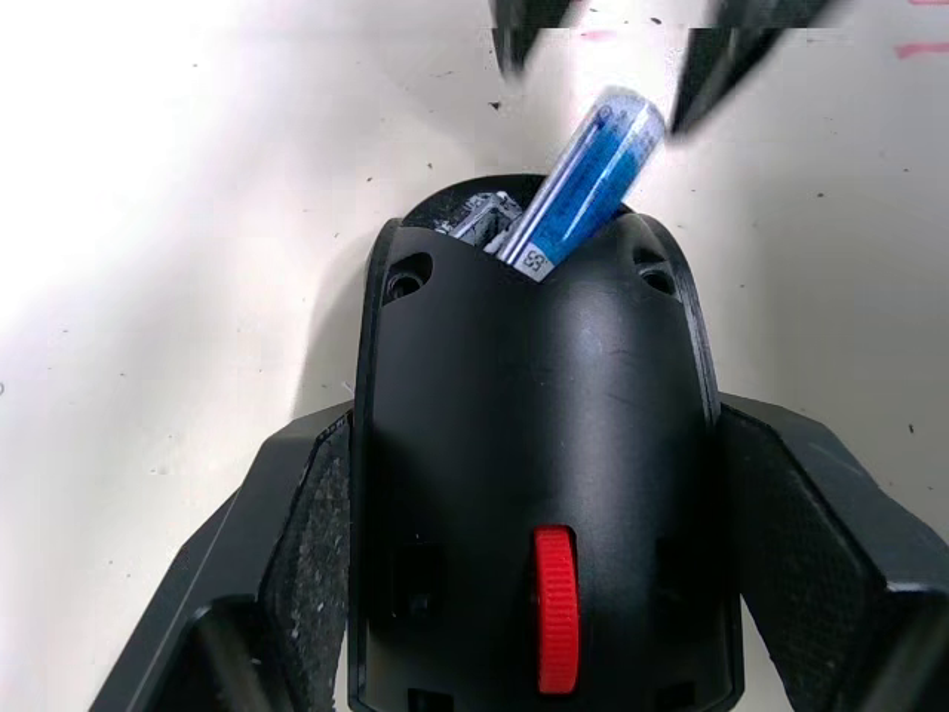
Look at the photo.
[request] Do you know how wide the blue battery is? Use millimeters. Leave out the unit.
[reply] 14
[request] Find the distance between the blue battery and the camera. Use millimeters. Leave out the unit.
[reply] 105
